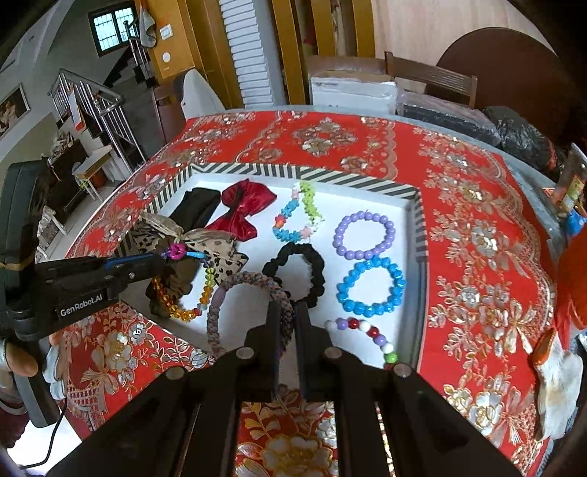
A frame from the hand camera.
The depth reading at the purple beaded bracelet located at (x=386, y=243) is 214 mm.
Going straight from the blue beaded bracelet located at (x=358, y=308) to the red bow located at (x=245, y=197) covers 182 mm.
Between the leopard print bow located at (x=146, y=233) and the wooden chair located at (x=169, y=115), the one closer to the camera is the leopard print bow.
